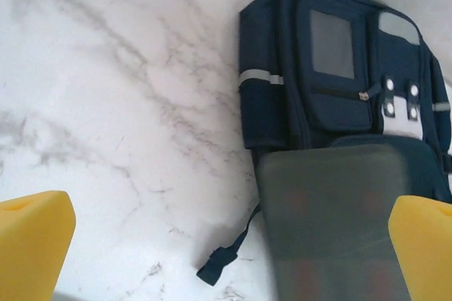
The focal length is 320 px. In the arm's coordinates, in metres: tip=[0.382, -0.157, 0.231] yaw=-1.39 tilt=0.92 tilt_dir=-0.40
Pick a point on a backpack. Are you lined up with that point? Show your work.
Backpack: at (334, 75)
Going straight down, the gripper lands at: (83, 211)
Error right in the picture ~ 0.260 m
Error up in the picture ~ 0.162 m
Picture right, in the arm's axes = (cos(yaw), sin(yaw)) = (cos(-1.39), sin(-1.39)) = (0.180, -0.984)
Picture up, in the arm's axes = (-sin(yaw), cos(yaw)) = (0.984, 0.180)
Move = error right * picture right + error up * picture up = 0.260 * (0.180, -0.984) + 0.162 * (0.984, 0.180) = (0.206, -0.227) m
Target = tip + move = (0.382, -0.157) + (0.206, -0.227) = (0.588, -0.384) m
Length of the move = sqrt(0.206**2 + (-0.227)**2) = 0.307 m
Lined up (within 0.02 m)? 0.307 >= 0.02, so no
